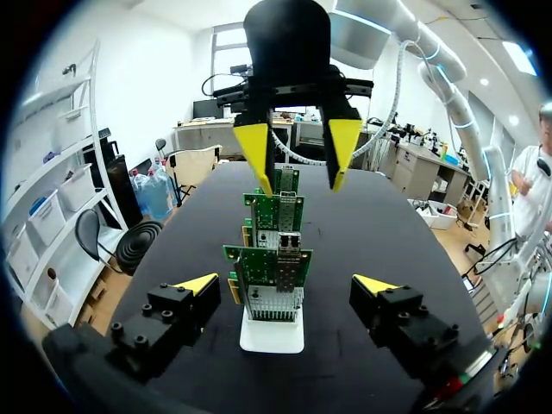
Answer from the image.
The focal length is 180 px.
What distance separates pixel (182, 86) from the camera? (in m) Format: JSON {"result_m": 2.11}
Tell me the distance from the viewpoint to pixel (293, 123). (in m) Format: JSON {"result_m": 2.34}
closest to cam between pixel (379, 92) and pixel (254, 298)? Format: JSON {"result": "pixel (254, 298)"}
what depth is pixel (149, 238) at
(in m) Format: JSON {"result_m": 0.62}
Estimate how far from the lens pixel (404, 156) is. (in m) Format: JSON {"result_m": 1.64}
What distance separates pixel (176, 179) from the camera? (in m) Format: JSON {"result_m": 1.29}
